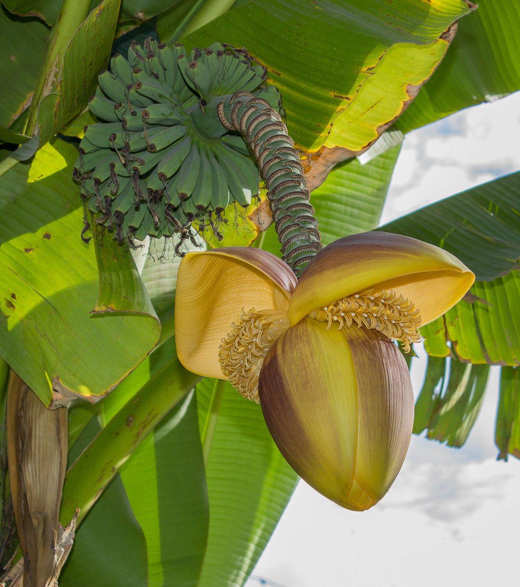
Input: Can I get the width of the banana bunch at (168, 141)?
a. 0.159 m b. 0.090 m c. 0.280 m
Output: c. 0.280 m
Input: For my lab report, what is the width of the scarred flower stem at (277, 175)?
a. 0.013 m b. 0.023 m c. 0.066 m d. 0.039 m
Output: d. 0.039 m
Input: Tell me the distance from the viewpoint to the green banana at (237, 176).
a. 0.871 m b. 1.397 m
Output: a. 0.871 m
